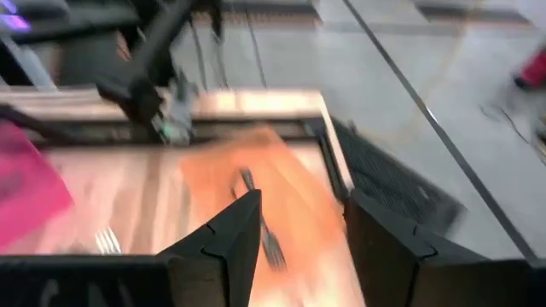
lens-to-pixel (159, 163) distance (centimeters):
55
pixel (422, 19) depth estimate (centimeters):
314
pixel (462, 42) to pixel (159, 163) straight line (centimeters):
348
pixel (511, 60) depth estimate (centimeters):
279
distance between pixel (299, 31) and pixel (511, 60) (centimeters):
220
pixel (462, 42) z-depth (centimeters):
291
